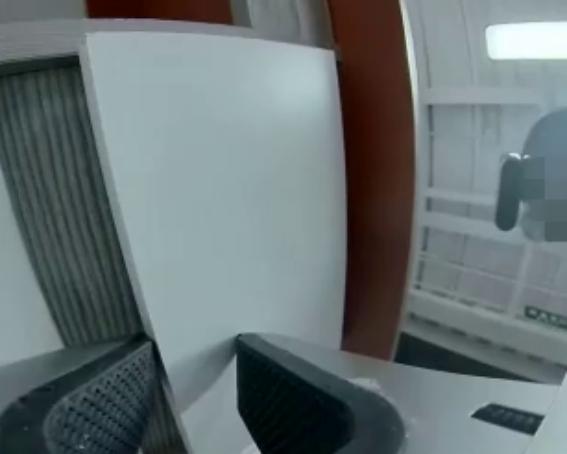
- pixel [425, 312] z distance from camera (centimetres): 231.5
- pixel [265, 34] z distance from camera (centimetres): 10.8
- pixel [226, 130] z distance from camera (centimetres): 8.5
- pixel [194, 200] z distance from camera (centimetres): 8.0
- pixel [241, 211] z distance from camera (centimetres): 9.7
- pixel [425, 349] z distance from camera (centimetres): 226.6
